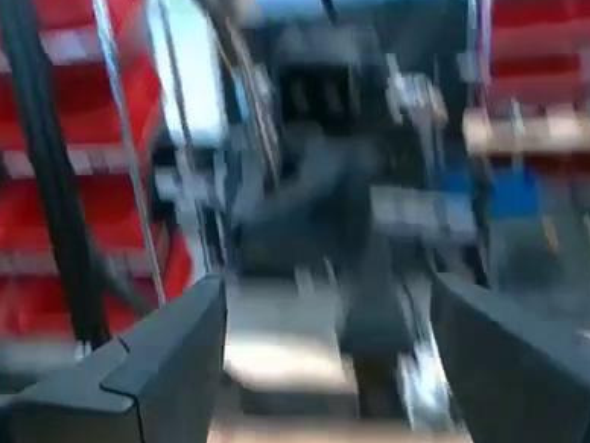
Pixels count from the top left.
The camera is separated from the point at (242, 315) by 2.24 m.
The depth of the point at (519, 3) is 3.21 m.
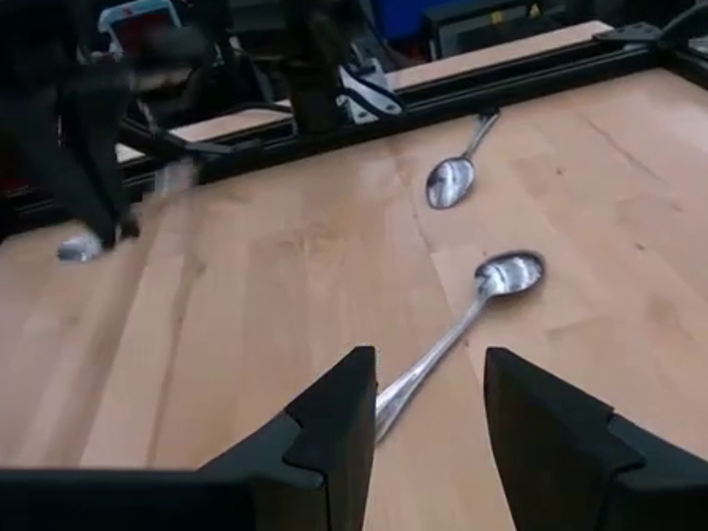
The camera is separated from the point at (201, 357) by 0.34 m.
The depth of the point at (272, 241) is 0.43 m.
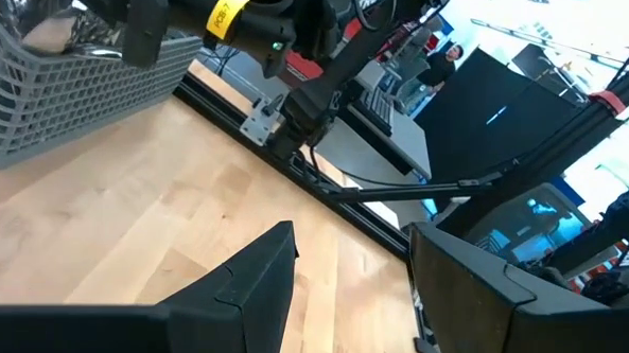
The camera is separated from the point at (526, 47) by 4.17 m.
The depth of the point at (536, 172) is 0.60 m.
